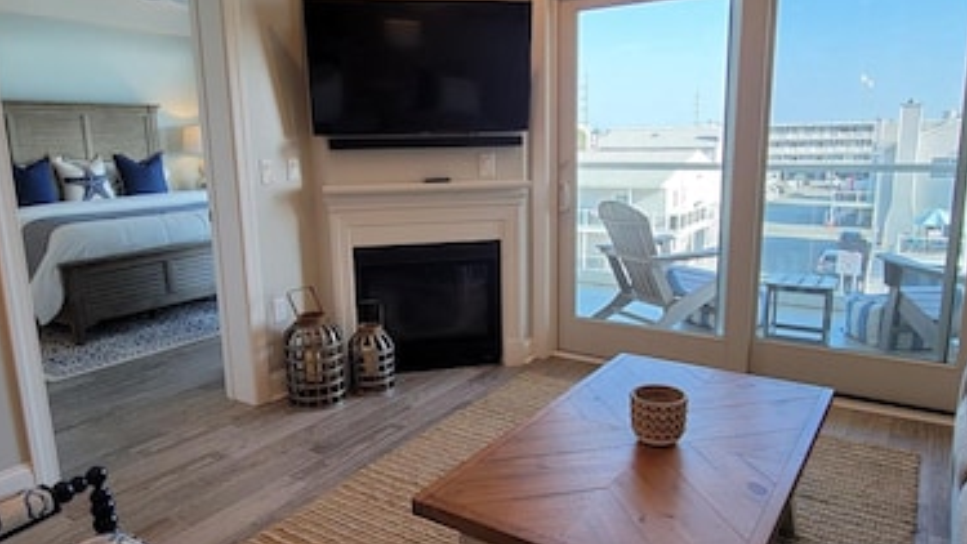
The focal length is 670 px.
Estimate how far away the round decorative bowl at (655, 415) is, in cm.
176.2
